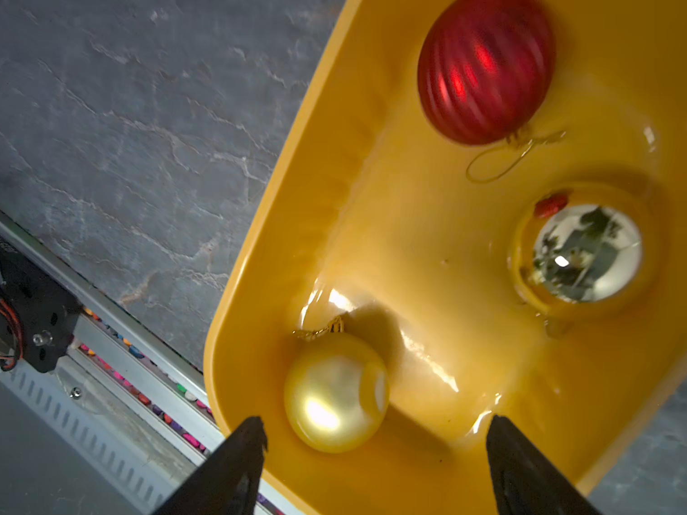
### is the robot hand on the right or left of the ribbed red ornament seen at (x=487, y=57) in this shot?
Left.

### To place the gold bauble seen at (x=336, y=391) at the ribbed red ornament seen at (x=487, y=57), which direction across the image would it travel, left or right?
Right.

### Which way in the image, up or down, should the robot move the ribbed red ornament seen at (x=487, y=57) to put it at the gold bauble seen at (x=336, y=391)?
Down.

